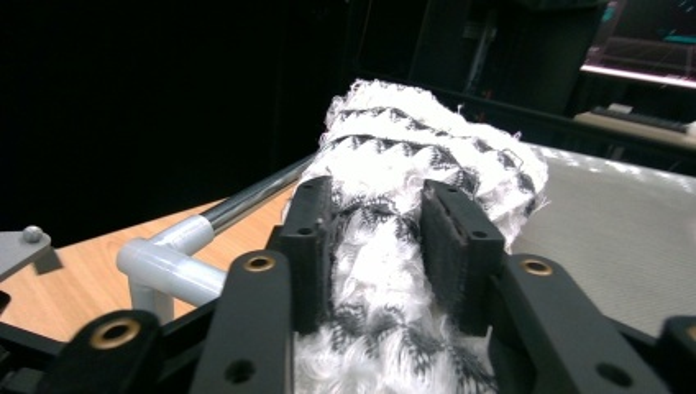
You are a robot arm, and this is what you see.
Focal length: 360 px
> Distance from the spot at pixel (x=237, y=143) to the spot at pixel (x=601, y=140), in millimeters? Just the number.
1178
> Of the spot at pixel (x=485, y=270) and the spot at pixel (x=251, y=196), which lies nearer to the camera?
spot at pixel (x=485, y=270)
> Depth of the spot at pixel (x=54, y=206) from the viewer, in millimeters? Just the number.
954
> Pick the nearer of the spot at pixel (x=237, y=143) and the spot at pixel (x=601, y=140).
spot at pixel (x=601, y=140)
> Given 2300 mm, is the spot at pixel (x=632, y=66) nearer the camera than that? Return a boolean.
true
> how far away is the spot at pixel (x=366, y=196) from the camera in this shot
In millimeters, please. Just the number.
103
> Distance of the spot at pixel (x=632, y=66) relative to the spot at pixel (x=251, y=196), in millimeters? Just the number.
1613
